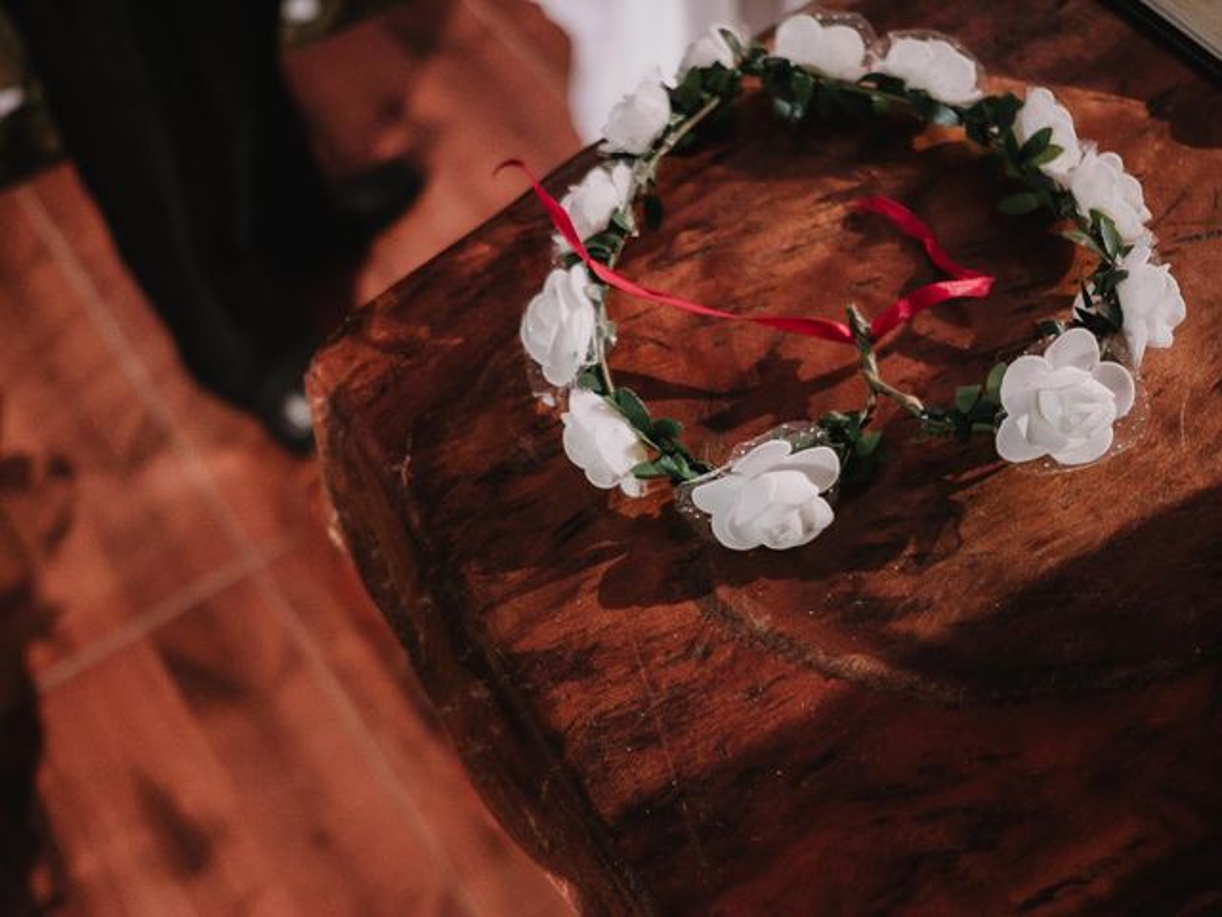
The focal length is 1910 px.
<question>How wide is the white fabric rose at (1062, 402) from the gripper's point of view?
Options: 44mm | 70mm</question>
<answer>44mm</answer>
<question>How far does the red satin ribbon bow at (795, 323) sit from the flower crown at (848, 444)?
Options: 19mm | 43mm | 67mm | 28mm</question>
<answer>43mm</answer>
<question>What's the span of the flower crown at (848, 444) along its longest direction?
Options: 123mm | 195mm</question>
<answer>195mm</answer>
